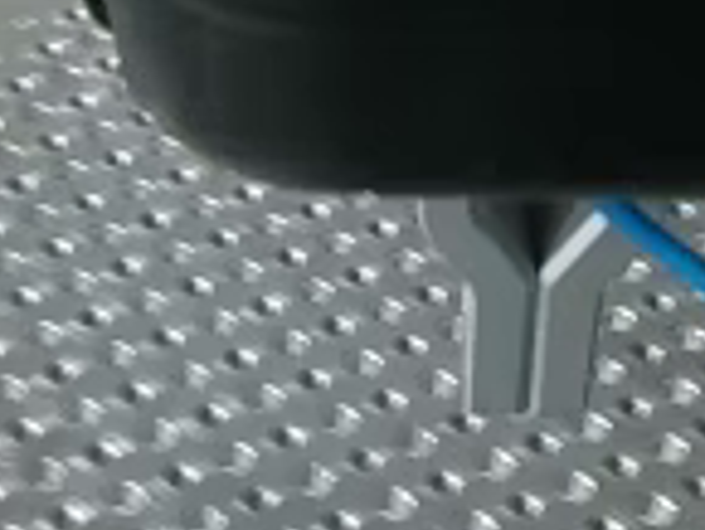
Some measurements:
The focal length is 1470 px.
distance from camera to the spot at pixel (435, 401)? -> The depth is 37.3 centimetres.
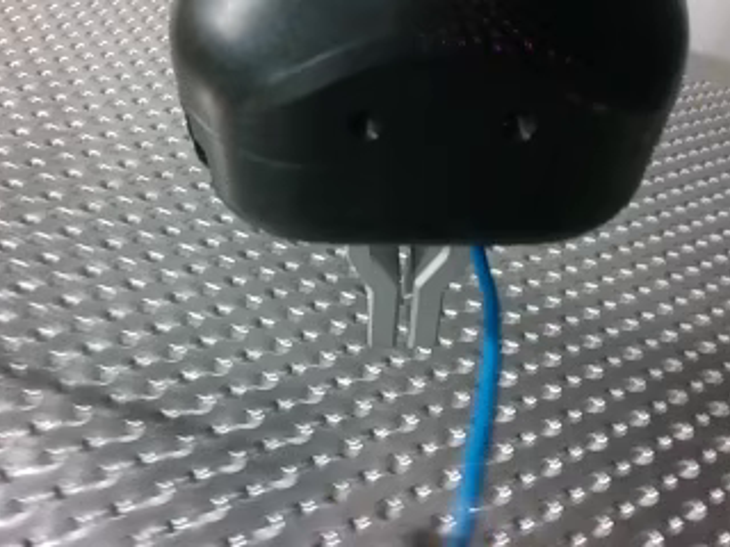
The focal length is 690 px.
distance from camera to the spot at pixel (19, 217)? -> The depth is 32.4 centimetres.
